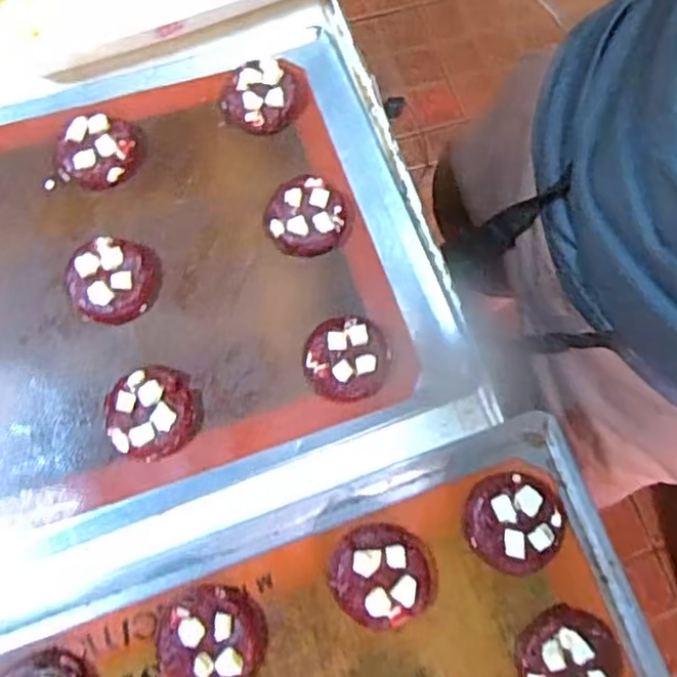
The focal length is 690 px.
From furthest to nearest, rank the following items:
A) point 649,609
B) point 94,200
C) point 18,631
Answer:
point 649,609 → point 94,200 → point 18,631

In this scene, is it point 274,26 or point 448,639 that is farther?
point 274,26

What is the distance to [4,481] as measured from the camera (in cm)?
47.9

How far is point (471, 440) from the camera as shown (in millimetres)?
514

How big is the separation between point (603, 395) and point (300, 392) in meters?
0.25

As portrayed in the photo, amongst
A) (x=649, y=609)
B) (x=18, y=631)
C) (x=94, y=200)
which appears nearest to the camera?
(x=18, y=631)

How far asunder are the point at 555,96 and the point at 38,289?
1.361ft

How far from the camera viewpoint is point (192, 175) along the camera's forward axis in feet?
1.73

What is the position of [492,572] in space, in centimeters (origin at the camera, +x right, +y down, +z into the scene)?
(10.5, 15.8, 50.4)

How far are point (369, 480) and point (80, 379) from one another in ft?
0.72

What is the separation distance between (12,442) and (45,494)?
43 millimetres

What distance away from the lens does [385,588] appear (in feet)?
1.54

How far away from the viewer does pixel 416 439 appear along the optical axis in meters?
0.51

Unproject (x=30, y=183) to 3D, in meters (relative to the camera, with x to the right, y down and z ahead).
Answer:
(-0.240, -0.120, 0.511)

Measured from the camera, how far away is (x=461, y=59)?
1.47 meters

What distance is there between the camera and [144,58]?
1.762ft

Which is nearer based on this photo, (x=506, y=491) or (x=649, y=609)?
(x=506, y=491)

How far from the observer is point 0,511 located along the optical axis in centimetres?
47.5

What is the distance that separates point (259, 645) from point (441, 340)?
0.777 feet

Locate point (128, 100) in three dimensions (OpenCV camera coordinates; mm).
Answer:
(-171, -194, 531)

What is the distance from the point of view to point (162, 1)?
493 millimetres

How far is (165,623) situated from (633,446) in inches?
15.30

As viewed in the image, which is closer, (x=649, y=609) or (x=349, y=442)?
(x=349, y=442)
